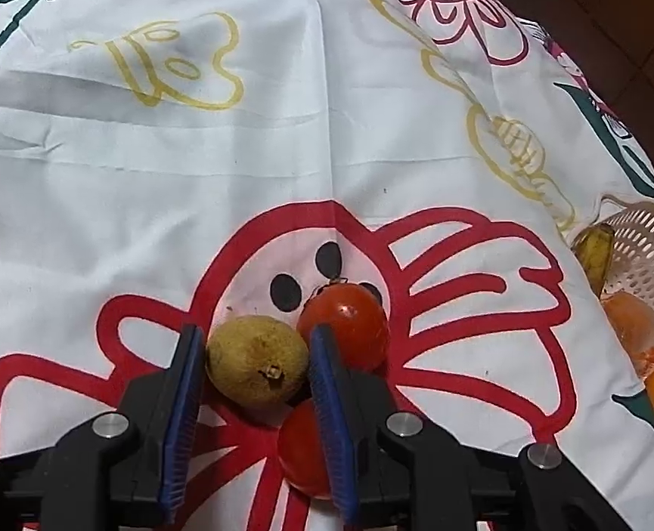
The point at <614, 109> nearer to the lens than the point at <56, 75>?
nope
how far away is the point at <615, 32> from the camera in this shot
Answer in centimeters. No need to be exact.
about 153 cm
How far away does the point at <542, 343> sit from the point where this was shot (centimeters)? No need to be exact.
about 15 cm
How much more remote from the camera is the point at <319, 161> than the point at <100, 220> (centimeters)? No need to be exact.
about 4 cm
From this vantage point, how far off is the point at <125, 132> (centimeters)? No need to be exact.
about 15 cm
